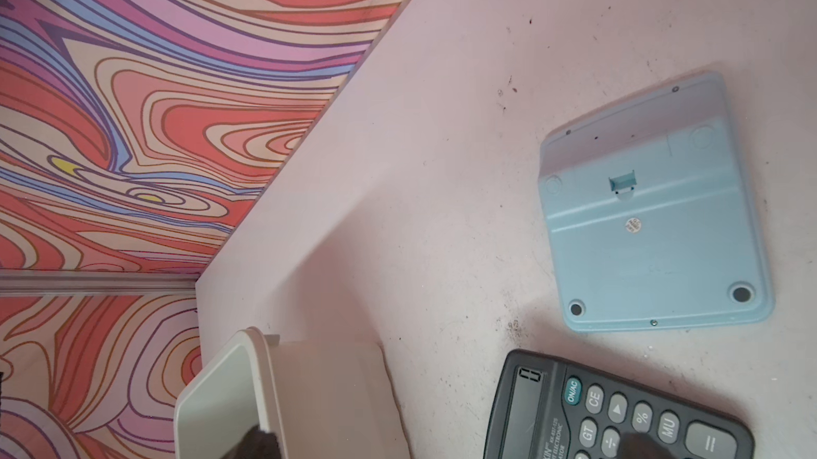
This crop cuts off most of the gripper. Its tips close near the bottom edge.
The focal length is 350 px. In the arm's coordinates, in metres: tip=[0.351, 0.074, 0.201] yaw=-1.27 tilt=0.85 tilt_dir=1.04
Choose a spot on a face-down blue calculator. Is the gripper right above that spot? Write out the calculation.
Face-down blue calculator: pixel (658, 212)
Spot straight below the gripper: (624, 362)
Gap right in the image ≈ 0.030 m
Gap up in the image ≈ 0.092 m
Image right, in the arm's axes = (cos(yaw), sin(yaw)) = (cos(-1.27), sin(-1.27)) = (0.296, -0.955)
Image up, in the arm's axes = (-sin(yaw), cos(yaw)) = (0.955, 0.296)
Move = gap right * image right + gap up * image up = 0.030 * (0.296, -0.955) + 0.092 * (0.955, 0.296) = (0.097, -0.001) m
Goal = tip + move = (0.351, 0.074) + (0.097, -0.001) = (0.448, 0.073) m
Length of the move = sqrt(0.097^2 + (-0.001)^2) = 0.097 m
Lined up (within 0.02 m)? 0.097 >= 0.02, so no
